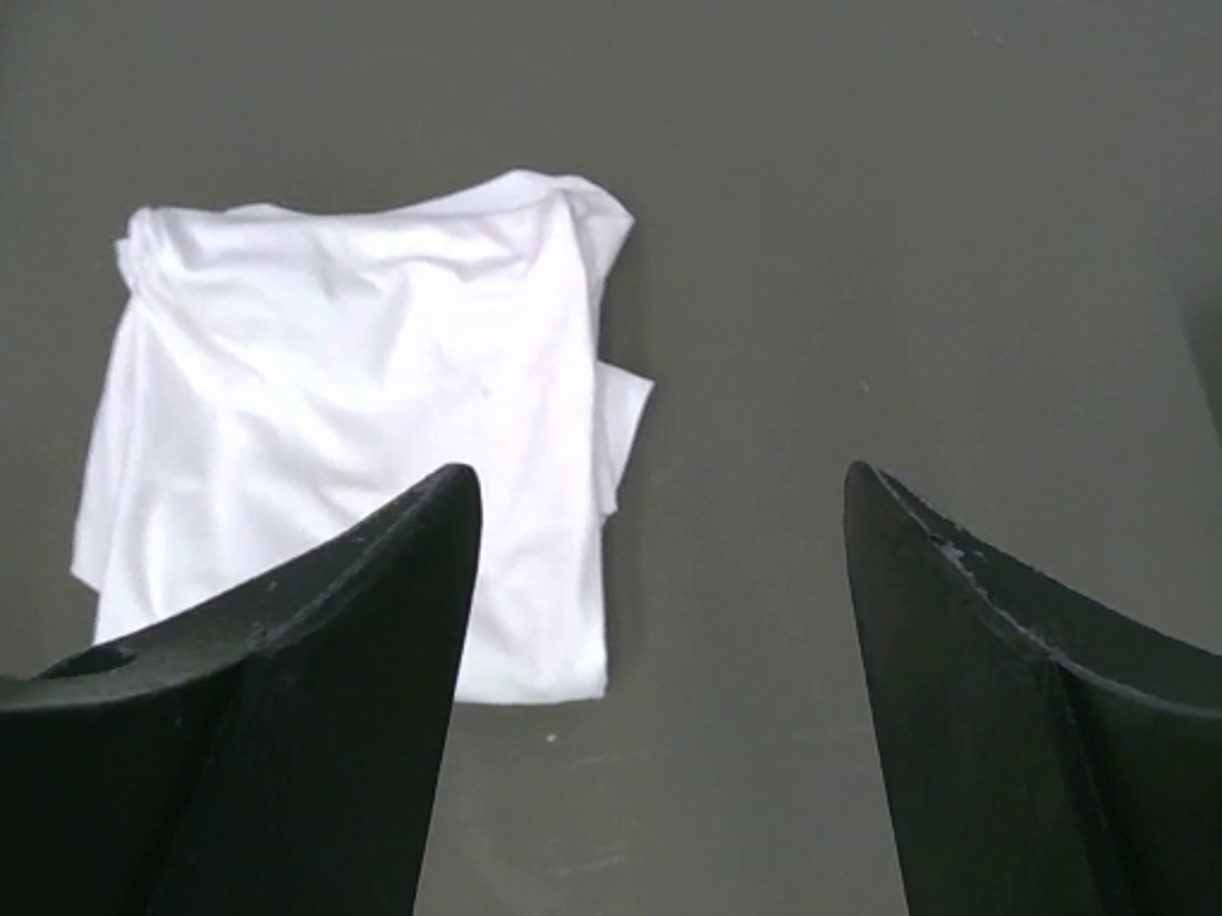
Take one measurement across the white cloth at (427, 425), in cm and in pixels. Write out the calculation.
Physical size ≈ 22.8 cm
Endpoints: (108, 378), (628, 455)
Apparent size = √((628 - 108)² + (455 - 378)²) = 526 px
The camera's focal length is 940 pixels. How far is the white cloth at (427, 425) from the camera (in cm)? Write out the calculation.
Depth = focal length × physical size / apparent size = 940 × 22.8 / 526 = 40.7 cm
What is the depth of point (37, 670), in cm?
39.9
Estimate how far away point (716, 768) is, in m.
0.381
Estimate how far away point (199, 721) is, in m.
0.061
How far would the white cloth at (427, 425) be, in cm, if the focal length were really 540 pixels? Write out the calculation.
Depth = focal length × physical size / apparent size = 540 × 22.8 / 526 = 23.4 cm
